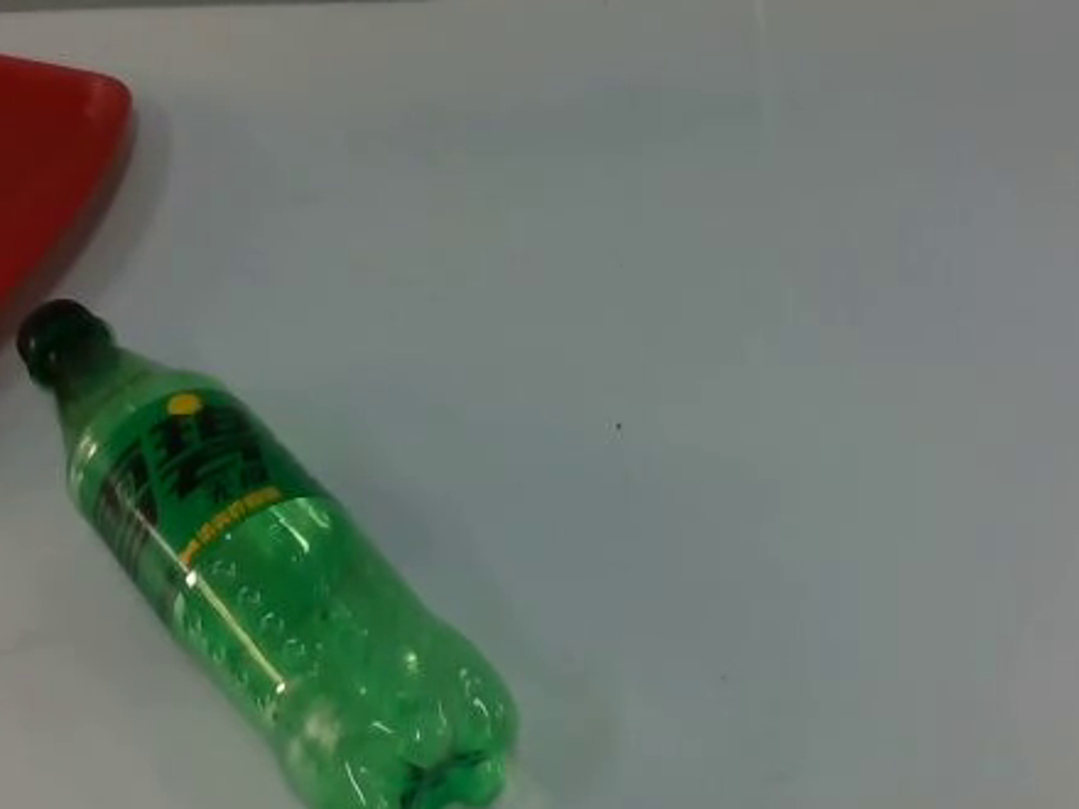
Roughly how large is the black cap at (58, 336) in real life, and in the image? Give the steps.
True size ~ 2.9 cm
Edges: (24, 362), (91, 313)
Size in pixels = sqrt((91 - 24)**2 + (362 - 313)**2) = 83 px
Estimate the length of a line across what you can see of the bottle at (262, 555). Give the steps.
True size ~ 6.2 cm
Edges: (175, 637), (328, 494)
Size in pixels = sqrt((328 - 175)**2 + (637 - 494)**2) = 209 px
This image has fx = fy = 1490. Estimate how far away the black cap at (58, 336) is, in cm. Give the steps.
Distance = focal length * true size / size in pixels = 1490 * 2.9 / 83 = 52.1 cm
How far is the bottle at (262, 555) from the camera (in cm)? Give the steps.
Distance = focal length * true size / size in pixels = 1490 * 6.2 / 209 = 44.2 cm
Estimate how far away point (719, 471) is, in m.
0.515
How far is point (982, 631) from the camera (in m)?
0.468
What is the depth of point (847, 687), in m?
0.457
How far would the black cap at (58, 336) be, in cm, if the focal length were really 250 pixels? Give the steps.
Distance = focal length * true size / size in pixels = 250 * 2.9 / 83 = 8.7 cm
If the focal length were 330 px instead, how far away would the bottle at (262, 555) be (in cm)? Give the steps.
Distance = focal length * true size / size in pixels = 330 * 6.2 / 209 = 9.8 cm
